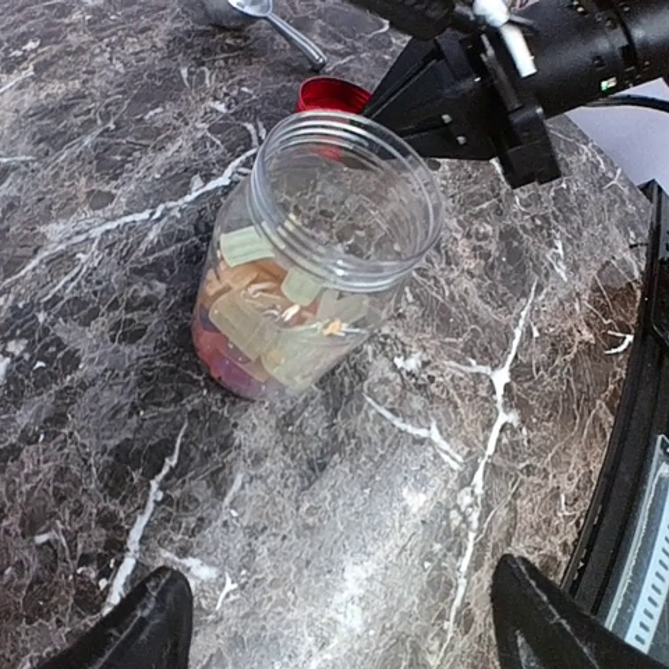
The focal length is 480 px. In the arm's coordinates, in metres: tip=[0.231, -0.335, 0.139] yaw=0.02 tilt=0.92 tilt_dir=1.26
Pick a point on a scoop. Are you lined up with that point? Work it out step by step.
Scoop: at (308, 52)
Spot straight below the gripper: (234, 563)
Gap right in the picture ≈ 0.023 m
Gap up in the picture ≈ 0.363 m
Picture right, in the arm's axes = (cos(yaw), sin(yaw)) = (cos(0.02), sin(0.02)) = (1.000, 0.020)
Picture up, in the arm's axes = (-sin(yaw), cos(yaw)) = (-0.020, 1.000)
Move = gap right × picture right + gap up × picture up = 0.023 × (1.000, 0.020) + 0.363 × (-0.020, 1.000) = (0.016, 0.363) m
New position = tip + move = (0.231, -0.335) + (0.016, 0.363) = (0.247, 0.028) m
Length of the move = √(0.016² + 0.363²) = 0.363 m
Lined up (within 0.02 m)? 0.363 ≥ 0.02, so no
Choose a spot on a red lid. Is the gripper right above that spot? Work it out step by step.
Red lid: at (321, 91)
Spot straight below the gripper: (234, 563)
Gap right in the picture ≈ 0.021 m
Gap up in the picture ≈ 0.261 m
Picture right, in the arm's axes = (cos(yaw), sin(yaw)) = (cos(0.02), sin(0.02)) = (1.000, 0.020)
Picture up, in the arm's axes = (-sin(yaw), cos(yaw)) = (-0.020, 1.000)
Move = gap right × picture right + gap up × picture up = 0.021 × (1.000, 0.020) + 0.261 × (-0.020, 1.000) = (0.016, 0.261) m
New position = tip + move = (0.231, -0.335) + (0.016, 0.261) = (0.247, -0.074) m
Length of the move = √(0.016² + 0.261²) = 0.261 m
Lined up (within 0.02 m)? 0.261 ≥ 0.02, so no
